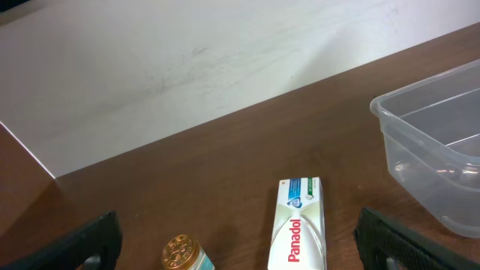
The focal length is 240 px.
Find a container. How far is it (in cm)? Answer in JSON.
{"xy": [184, 256], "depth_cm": 22.9}
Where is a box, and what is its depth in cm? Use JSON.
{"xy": [297, 247], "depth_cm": 23.3}
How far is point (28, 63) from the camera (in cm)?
54.2
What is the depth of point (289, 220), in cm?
26.1
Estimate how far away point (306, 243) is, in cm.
23.4
